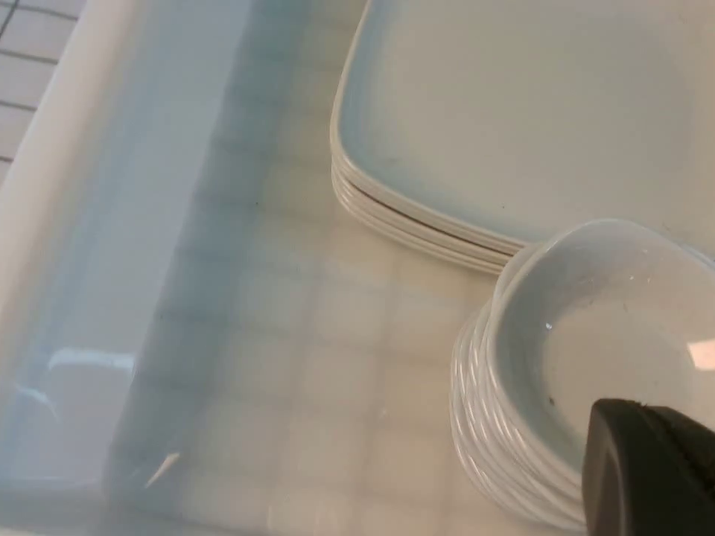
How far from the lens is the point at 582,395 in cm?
29.4

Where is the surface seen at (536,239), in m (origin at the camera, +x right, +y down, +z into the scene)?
(0.098, -0.016, 0.365)

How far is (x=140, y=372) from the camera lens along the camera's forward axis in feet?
1.233

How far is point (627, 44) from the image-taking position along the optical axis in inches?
16.82

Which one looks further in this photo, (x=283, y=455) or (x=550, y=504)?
(x=283, y=455)

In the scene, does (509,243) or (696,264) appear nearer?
(696,264)

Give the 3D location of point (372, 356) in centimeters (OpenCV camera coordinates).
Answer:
(0.9, 5.2, 39.1)

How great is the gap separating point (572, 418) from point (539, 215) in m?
0.126

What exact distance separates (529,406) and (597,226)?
8.7 centimetres

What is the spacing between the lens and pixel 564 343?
0.994 ft

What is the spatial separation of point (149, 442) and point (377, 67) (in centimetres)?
24.6

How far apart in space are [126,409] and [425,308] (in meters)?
0.177

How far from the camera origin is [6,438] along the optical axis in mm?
355

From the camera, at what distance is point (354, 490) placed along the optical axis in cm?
36.1

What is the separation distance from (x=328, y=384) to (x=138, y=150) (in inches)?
7.48

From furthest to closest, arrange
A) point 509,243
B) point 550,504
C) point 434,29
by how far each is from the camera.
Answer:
point 434,29, point 509,243, point 550,504

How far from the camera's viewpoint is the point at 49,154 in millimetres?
417

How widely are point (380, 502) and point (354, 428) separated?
0.136 feet

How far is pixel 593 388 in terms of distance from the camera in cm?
29.6

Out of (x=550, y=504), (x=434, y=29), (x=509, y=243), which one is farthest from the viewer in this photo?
(x=434, y=29)

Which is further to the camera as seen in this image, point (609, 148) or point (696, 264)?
point (609, 148)

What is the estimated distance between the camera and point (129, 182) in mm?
420

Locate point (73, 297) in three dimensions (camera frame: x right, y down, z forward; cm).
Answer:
(-16.0, 1.7, 38.8)
